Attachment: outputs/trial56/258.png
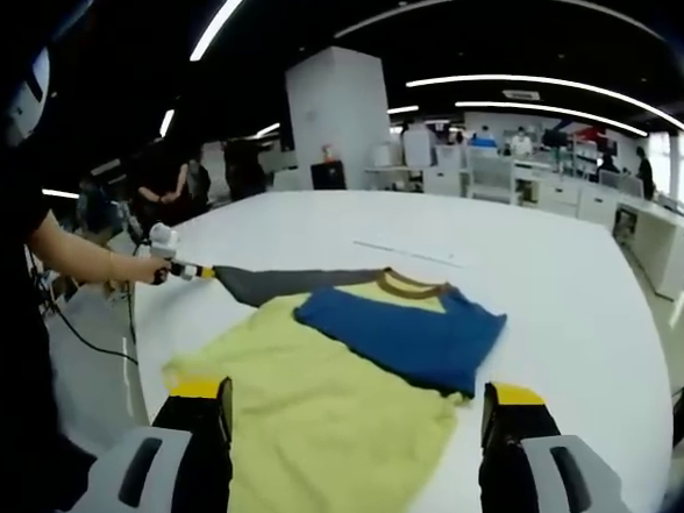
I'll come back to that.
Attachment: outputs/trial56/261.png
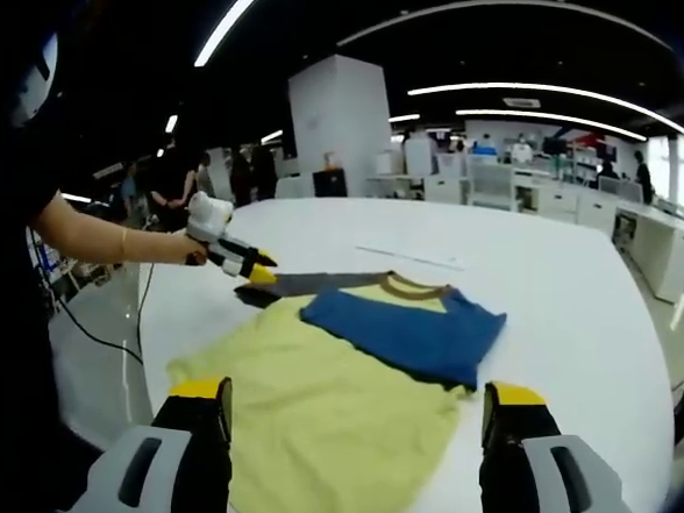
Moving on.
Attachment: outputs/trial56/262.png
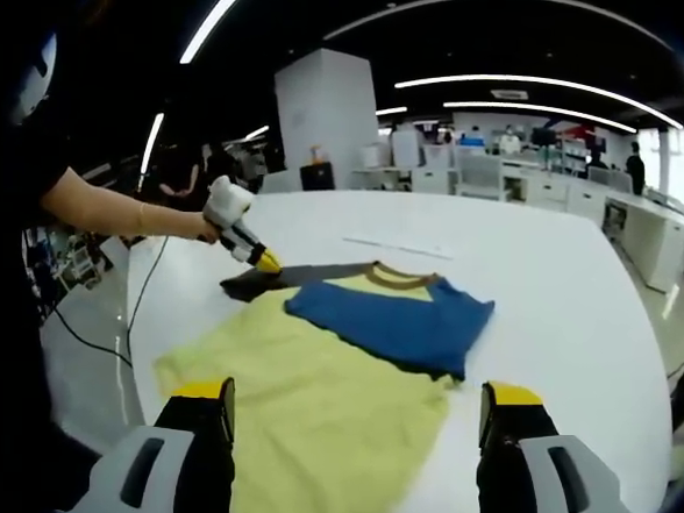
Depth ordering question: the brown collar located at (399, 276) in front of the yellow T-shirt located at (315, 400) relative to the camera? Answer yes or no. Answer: No
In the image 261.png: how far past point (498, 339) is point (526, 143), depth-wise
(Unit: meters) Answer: 4.098 metres
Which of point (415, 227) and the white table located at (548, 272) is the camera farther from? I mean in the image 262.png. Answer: Point (415, 227)
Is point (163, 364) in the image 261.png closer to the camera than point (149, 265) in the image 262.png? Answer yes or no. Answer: Yes
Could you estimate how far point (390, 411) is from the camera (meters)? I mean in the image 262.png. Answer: 0.199 metres
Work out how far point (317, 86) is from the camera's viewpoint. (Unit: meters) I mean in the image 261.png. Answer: 2.679 metres
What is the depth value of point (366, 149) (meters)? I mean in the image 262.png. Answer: 2.622 metres
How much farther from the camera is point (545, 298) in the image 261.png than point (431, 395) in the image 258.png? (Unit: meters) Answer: 0.106 metres
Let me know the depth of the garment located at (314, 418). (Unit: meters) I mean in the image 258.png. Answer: 0.214 metres
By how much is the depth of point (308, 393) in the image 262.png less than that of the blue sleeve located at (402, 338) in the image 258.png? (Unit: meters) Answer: 0.067 metres
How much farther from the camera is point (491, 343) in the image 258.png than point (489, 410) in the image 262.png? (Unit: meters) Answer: 0.180 metres
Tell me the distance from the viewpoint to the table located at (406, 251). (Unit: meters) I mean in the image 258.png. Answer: 0.553 metres
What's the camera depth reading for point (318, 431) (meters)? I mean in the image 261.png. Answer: 0.197 metres
